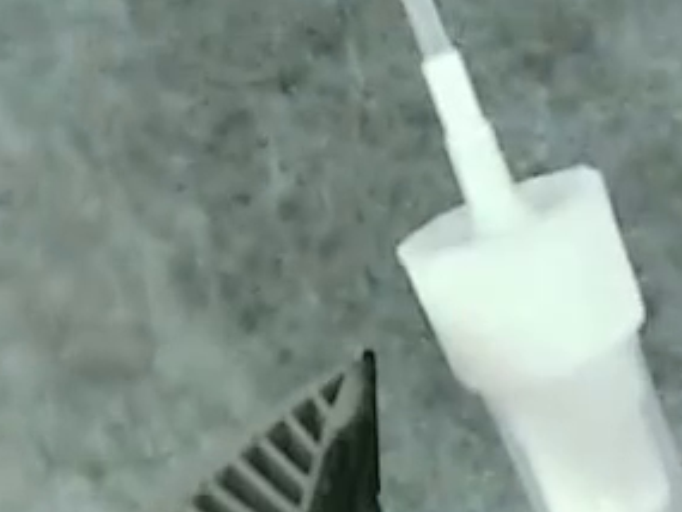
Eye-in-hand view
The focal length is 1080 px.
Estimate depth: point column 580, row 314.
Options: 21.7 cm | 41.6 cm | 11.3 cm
11.3 cm

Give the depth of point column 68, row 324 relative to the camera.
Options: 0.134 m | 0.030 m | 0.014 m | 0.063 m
0.134 m

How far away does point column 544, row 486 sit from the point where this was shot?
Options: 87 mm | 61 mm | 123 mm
123 mm

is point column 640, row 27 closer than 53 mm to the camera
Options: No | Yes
No

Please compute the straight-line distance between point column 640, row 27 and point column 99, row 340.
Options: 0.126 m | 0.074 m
0.074 m

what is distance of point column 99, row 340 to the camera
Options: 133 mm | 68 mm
133 mm

